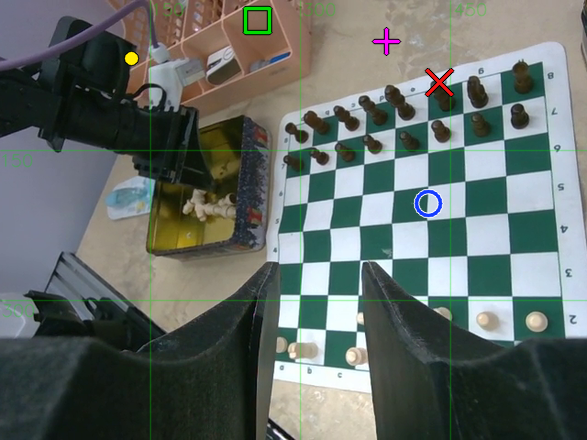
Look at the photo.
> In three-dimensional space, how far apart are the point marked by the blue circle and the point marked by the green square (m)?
A straight line from the point marked by the blue circle to the point marked by the green square would be 0.33 meters long.
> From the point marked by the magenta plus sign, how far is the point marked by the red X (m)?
The point marked by the magenta plus sign and the point marked by the red X sit about 0.13 meters from each other.
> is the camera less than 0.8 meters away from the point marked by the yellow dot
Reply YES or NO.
YES.
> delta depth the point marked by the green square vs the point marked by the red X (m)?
The distance from the camera to the point marked by the green square exceeds that to the point marked by the red X by 0.15 meters.
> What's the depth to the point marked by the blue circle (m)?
From the lens, the point marked by the blue circle is about 0.39 meters away.
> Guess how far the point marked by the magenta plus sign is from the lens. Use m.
The camera sees the point marked by the magenta plus sign at a depth of 0.48 meters.
